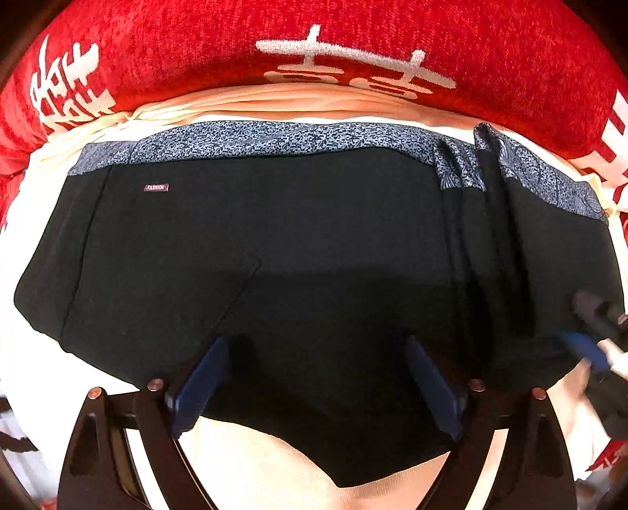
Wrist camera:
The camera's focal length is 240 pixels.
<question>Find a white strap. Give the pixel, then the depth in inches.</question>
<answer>I can't find the white strap in this picture.</answer>
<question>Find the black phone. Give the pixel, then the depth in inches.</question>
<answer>I can't see the black phone here.</answer>
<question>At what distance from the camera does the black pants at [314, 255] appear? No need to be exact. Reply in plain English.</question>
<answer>The black pants at [314, 255] appears at a camera distance of 5 inches.</answer>
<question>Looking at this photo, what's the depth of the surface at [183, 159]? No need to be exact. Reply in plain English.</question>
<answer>The surface at [183, 159] has a depth from the camera of 5 inches.</answer>
